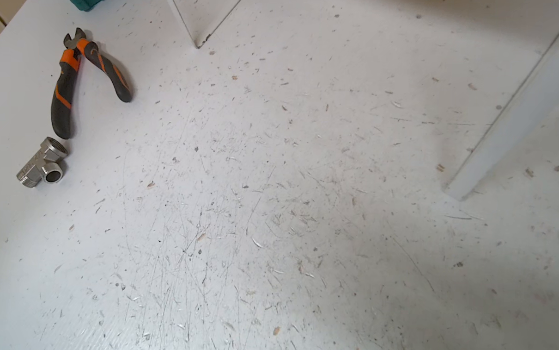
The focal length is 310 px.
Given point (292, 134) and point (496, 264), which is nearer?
point (496, 264)

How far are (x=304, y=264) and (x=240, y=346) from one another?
0.075m

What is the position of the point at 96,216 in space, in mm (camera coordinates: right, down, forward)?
(-182, 38, 280)

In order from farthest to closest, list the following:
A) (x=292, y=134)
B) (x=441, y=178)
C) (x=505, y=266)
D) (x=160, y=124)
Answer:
(x=160, y=124) → (x=292, y=134) → (x=441, y=178) → (x=505, y=266)

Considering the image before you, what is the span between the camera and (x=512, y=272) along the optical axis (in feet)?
0.739

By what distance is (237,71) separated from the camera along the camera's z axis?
324 mm

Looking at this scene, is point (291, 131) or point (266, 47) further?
point (266, 47)

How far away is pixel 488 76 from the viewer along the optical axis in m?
0.282

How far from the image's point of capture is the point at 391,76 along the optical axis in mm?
295

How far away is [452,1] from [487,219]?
18.7 centimetres

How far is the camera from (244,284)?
239 millimetres

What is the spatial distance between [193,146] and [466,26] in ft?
0.832

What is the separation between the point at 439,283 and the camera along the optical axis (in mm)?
227

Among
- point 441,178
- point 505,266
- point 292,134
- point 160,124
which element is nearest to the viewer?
point 505,266

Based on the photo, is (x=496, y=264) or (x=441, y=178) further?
(x=441, y=178)

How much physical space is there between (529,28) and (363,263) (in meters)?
0.222

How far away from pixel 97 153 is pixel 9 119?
0.165 meters

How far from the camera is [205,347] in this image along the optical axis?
0.223 m

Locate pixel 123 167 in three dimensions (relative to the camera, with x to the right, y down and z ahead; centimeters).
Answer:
(-16.1, -0.8, 29.8)

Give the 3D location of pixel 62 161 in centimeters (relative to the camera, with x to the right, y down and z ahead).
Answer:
(-24.4, -1.5, 31.3)

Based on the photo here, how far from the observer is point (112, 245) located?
266 millimetres

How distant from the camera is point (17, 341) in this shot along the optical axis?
0.240 meters

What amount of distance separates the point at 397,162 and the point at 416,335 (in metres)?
0.117
